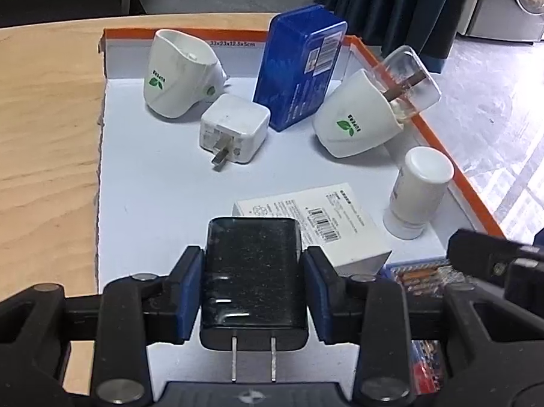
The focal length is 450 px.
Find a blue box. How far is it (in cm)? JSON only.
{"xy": [304, 39], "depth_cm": 30.0}
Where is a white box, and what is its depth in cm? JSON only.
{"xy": [331, 217], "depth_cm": 25.6}
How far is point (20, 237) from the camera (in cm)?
24.4
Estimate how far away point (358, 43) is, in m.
0.400
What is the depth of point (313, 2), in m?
1.638
